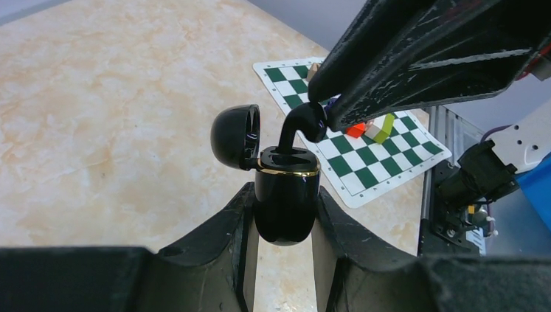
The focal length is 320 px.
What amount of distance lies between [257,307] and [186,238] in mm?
317

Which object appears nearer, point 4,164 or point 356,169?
point 4,164

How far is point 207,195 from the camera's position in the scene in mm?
423

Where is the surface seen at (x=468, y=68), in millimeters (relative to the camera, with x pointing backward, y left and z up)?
(-131, -81, 37)

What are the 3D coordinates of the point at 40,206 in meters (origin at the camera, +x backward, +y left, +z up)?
(-0.344, 0.251, -0.054)

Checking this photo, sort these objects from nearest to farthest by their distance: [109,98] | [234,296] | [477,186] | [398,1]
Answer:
[234,296], [398,1], [109,98], [477,186]

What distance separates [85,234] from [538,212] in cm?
84.2

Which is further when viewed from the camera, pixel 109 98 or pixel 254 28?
pixel 254 28

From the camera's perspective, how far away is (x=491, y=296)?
0.099 feet

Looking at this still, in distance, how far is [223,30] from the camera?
2.140 ft

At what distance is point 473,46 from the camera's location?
11.7 cm

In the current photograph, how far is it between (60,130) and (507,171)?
0.62m

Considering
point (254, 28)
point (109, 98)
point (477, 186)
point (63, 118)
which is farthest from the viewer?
point (254, 28)

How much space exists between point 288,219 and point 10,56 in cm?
51.5

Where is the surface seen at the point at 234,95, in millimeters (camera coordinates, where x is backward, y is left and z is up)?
(-553, 70, 105)

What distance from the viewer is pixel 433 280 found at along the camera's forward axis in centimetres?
3.1

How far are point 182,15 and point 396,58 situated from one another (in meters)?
0.62

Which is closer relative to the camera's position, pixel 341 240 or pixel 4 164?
pixel 341 240

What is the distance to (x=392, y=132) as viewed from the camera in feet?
2.16

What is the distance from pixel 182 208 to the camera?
0.40 metres

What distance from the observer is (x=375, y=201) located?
20.78 inches

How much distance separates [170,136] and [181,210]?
0.12 metres

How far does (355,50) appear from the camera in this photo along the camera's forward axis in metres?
0.12
